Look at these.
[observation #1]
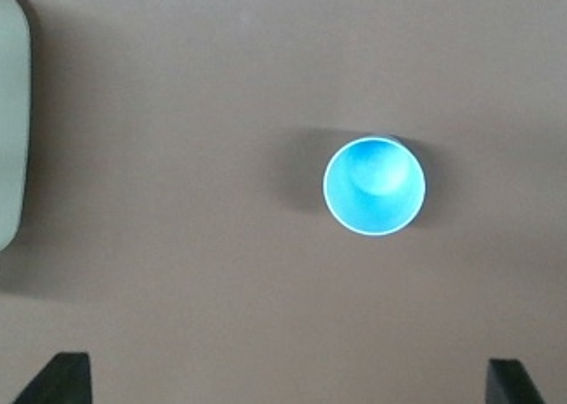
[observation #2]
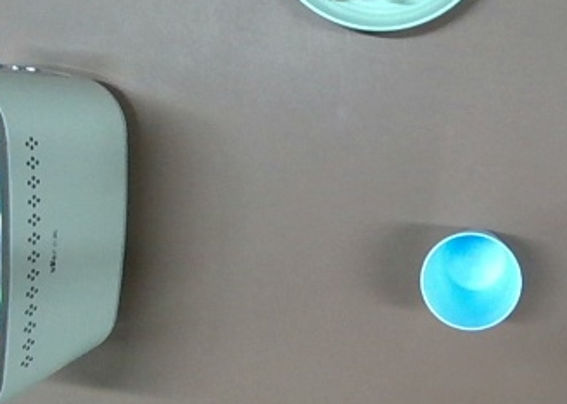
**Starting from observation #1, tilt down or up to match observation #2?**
up

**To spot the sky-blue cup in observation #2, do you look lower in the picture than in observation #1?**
yes

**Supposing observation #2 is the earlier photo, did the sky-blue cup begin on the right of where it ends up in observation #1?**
yes

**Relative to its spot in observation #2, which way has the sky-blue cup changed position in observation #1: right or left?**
left

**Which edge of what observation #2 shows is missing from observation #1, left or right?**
left

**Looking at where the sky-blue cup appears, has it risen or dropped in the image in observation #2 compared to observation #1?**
dropped

